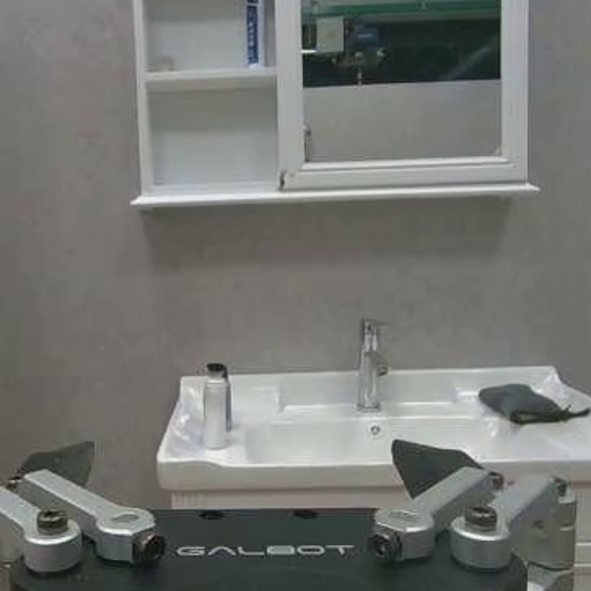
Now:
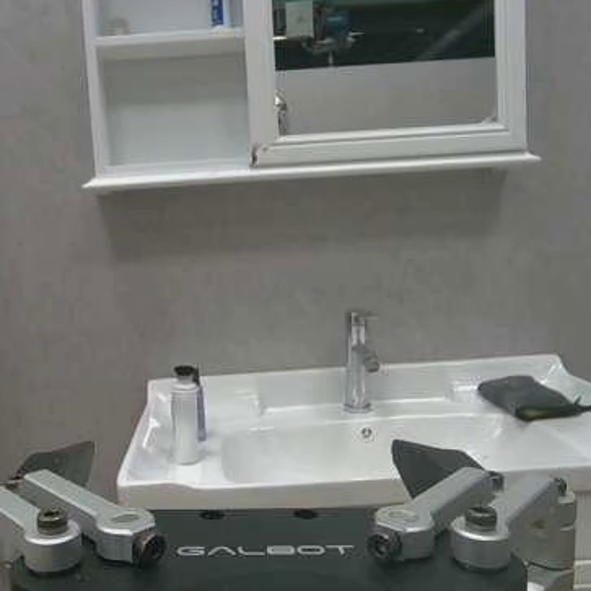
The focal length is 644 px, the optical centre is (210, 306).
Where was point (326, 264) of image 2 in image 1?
[344, 277]
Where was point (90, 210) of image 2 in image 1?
[134, 224]
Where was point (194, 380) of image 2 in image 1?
[224, 376]
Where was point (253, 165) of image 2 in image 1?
[281, 188]
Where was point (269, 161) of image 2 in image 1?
[295, 186]
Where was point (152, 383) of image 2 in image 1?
[184, 379]
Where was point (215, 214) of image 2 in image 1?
[246, 229]
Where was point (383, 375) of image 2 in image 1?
[392, 379]
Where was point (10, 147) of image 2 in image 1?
[66, 166]
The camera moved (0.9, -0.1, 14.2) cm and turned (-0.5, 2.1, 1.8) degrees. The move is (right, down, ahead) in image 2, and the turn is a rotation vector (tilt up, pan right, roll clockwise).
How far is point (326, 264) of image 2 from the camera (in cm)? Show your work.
Match in image 1: (344, 277)
Lens distortion: small
Corrected for the turn = (344, 277) rotated by (0.5, -2.1, -1.8) degrees = (319, 268)
Shift in x = 319 - 326 = -7 px, too small to triangulate
Depth by eye ≈ 120.5 cm
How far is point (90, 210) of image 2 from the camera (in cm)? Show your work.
Match in image 1: (134, 224)
Lens distortion: small
Corrected for the turn = (134, 224) rotated by (0.5, -2.1, -1.8) degrees = (107, 221)
Shift in x = 107 - 90 = 17 px
Pixels from centre = 107 - 210 = -103 px
Depth = (focal length * move right - pixels from centre * move ahead) / shift = (644 * 0.9 - (-103) * 14.2) / 17 = (579.6 - (-1462.6)) / 17 = 2042.2 / 17 = 120.1 cm
